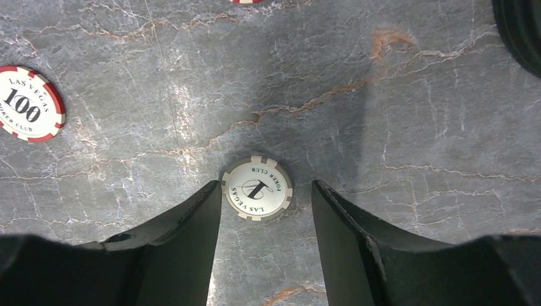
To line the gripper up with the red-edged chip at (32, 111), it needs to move 123 millimeters to the left.
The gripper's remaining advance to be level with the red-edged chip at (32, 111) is 27 millimeters.
